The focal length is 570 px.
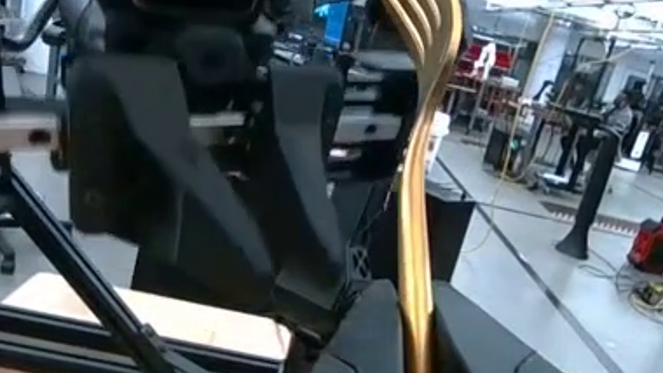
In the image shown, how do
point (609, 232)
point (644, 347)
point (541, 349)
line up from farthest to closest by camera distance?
point (609, 232)
point (644, 347)
point (541, 349)

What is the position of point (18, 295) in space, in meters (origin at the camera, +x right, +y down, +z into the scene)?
(-0.345, 0.121, 0.626)

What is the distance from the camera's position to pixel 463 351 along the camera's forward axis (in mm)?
74

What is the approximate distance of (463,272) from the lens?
10.935 feet

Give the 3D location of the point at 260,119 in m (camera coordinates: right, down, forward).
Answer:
(-0.024, -0.022, 0.194)

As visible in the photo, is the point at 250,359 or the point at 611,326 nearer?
the point at 250,359

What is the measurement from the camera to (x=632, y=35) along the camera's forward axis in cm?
496.6

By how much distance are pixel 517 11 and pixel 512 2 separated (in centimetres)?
9.4

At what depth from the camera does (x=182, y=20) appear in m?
0.199

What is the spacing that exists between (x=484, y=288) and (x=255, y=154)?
3151 mm

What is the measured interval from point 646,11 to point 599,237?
6.865 feet

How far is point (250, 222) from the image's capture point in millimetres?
153

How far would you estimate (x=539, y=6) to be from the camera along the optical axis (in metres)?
5.067

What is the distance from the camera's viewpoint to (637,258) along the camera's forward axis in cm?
381.3

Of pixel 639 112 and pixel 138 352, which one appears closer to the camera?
pixel 138 352

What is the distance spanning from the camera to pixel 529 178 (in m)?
5.176

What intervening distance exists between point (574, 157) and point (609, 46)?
1.022 m

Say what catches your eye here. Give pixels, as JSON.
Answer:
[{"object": "gold fork", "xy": [437, 67]}]
